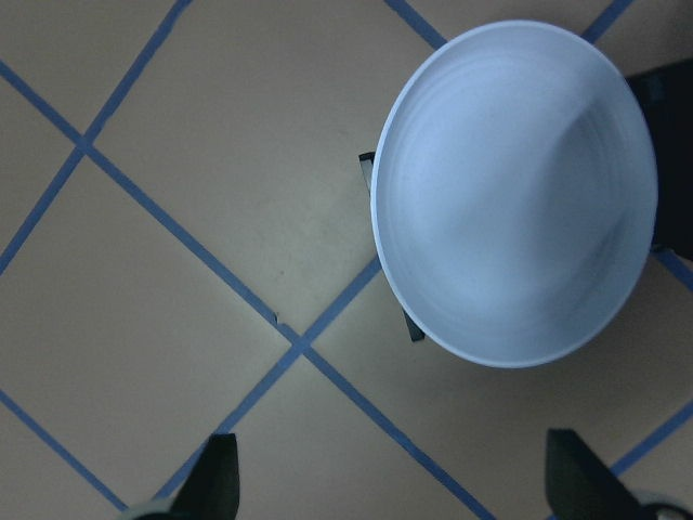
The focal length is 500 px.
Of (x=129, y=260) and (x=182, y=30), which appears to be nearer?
(x=182, y=30)

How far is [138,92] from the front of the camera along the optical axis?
1.247 ft

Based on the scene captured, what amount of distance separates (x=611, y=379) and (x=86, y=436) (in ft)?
1.443

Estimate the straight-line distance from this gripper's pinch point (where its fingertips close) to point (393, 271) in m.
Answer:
0.161

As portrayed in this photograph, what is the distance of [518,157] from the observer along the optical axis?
320 millimetres

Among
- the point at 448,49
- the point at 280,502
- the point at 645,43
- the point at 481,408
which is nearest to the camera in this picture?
the point at 448,49

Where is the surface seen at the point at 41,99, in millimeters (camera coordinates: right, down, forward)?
(-241, -128, 392)

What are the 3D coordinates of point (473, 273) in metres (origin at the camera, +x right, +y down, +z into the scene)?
(0.083, 0.008, 0.337)

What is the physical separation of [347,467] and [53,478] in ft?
0.898

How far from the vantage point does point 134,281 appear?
1.345 feet

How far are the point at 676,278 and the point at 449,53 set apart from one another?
23.0 cm

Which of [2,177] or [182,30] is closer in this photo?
[182,30]

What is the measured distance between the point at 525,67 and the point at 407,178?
0.094 metres

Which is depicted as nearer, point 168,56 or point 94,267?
point 168,56

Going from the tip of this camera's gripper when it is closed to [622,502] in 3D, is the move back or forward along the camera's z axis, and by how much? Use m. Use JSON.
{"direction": "back", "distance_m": 0.051}

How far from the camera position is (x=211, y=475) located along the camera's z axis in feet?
0.399

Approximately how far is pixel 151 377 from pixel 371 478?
204 mm

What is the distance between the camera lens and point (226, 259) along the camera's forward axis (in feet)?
1.297

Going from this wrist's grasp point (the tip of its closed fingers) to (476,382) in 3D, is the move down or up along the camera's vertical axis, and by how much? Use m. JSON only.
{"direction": "down", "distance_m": 0.036}

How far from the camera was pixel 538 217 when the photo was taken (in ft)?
1.078

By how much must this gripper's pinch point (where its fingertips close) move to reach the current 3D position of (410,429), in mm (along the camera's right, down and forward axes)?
(37, 77, 243)

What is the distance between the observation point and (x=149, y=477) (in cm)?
44.3

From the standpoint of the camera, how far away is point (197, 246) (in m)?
0.397

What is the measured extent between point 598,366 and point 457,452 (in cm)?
12.7

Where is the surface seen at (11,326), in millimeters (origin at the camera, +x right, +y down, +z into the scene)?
(-294, 56, 436)

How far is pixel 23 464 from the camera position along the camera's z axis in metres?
0.460

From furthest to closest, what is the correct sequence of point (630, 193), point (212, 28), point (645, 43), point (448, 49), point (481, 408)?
point (481, 408) → point (212, 28) → point (645, 43) → point (630, 193) → point (448, 49)
